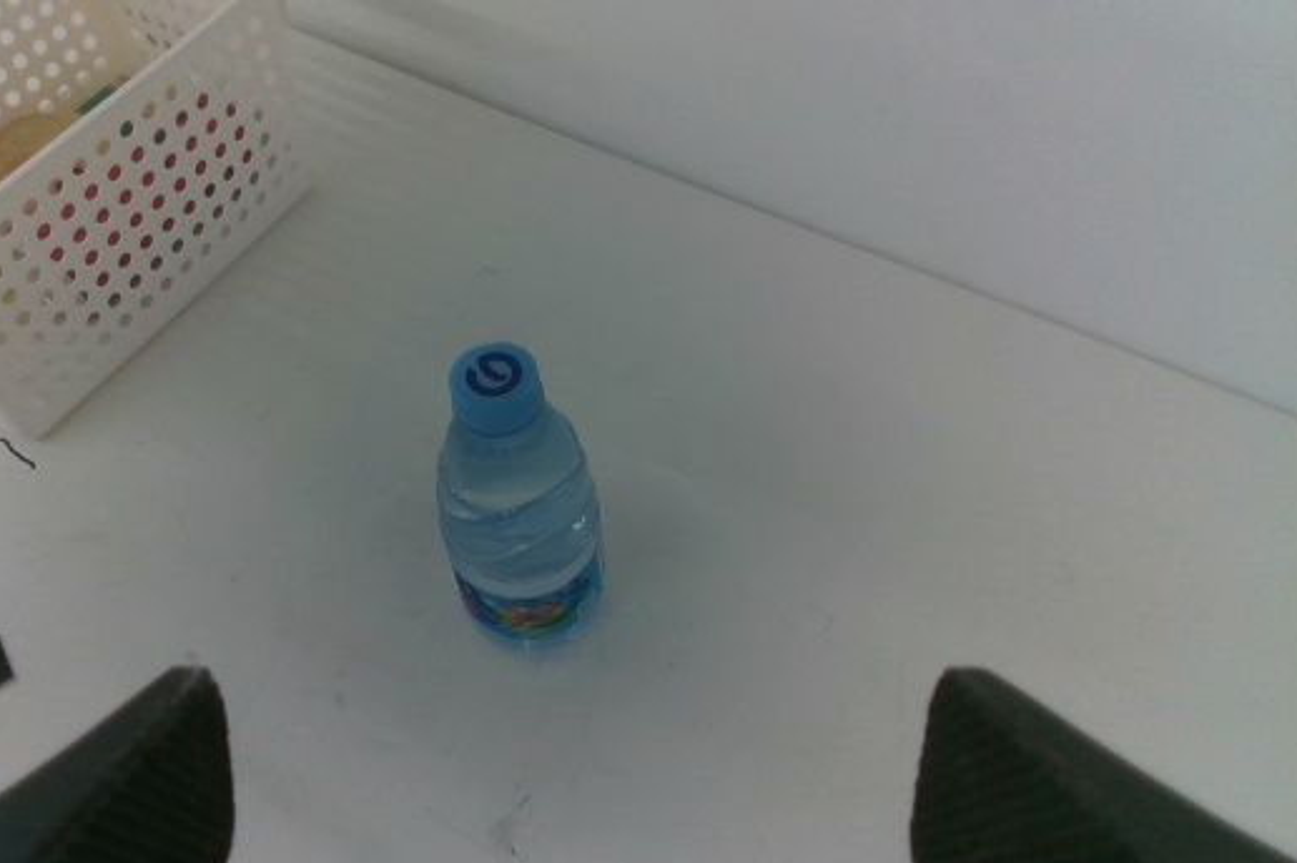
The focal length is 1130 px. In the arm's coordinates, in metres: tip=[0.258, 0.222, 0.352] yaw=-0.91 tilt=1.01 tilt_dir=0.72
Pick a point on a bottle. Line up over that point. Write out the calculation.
Bottle: at (520, 502)
Spot straight below the gripper: below the picture
Offset right in the picture ≈ -0.026 m
Offset up in the picture ≈ 0.187 m
Picture right, in the arm's axes = (cos(yaw), sin(yaw)) = (cos(-0.91), sin(-0.91)) = (0.614, -0.790)
Picture up, in the arm's axes = (-sin(yaw), cos(yaw)) = (0.790, 0.614)
Move = offset right × picture right + offset up × picture up = -0.026 × (0.614, -0.790) + 0.187 × (0.790, 0.614) = (0.132, 0.135) m
New position = tip + move = (0.258, 0.222) + (0.132, 0.135) = (0.390, 0.357) m
Length of the move = √(0.132² + 0.135²) = 0.189 m
Lined up before moving (within 0.02 m)? 0.189 ≥ 0.02, so no
